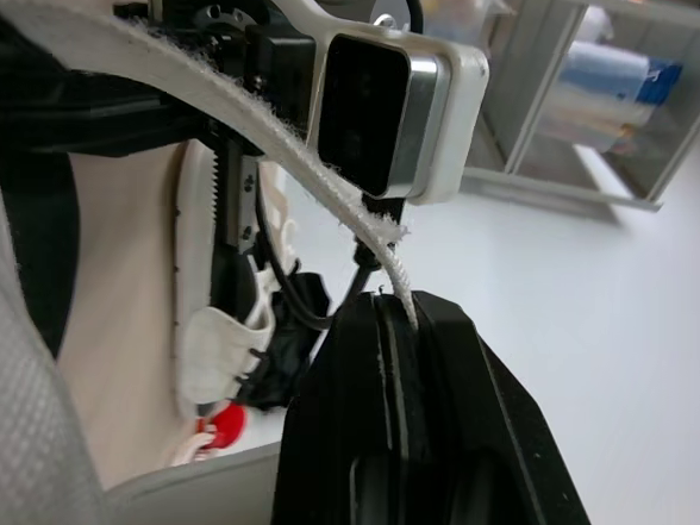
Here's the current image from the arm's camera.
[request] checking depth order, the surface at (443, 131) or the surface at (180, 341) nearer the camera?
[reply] surface at (443, 131)
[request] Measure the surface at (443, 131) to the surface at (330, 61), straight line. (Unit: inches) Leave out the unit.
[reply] 1.6
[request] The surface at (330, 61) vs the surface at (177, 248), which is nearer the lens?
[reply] surface at (330, 61)
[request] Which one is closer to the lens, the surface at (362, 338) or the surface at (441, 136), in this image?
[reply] surface at (362, 338)
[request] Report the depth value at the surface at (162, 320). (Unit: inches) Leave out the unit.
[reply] 12.3
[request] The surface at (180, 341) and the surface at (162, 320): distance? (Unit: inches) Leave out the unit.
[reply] 1.0
